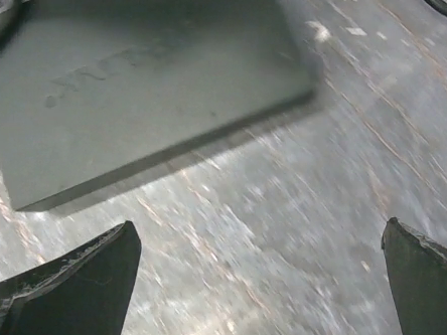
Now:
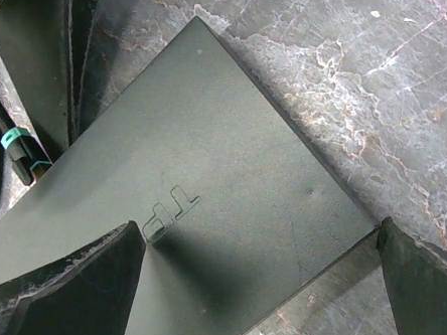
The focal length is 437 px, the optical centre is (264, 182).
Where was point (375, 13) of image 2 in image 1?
[365, 266]
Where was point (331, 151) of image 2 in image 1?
out of view
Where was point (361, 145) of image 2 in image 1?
out of view
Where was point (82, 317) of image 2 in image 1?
on the gripper
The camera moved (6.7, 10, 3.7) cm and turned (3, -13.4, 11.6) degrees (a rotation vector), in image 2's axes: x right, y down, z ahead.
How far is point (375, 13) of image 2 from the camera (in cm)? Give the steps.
Match in image 1: (365, 266)
Lens distortion: small
With the camera's turn undone = (365, 266) rotated by (-3, 13.4, -11.6) degrees = (502, 263)
Parallax in y = 263 - 13 = 250 px
Pixels from centre = 263 - 182 = 81 px
Depth = (focal length × move down - pixels from centre × move ahead) / parallax = (437 × 10 - 81 × 3.7) / 250 = (4370 - 299.7) / 250 = 4070.3 / 250 = 16.3 cm
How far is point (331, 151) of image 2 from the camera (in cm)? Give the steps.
Match in image 1: out of view, so can't triangulate
Depth ≈ 16.3 cm
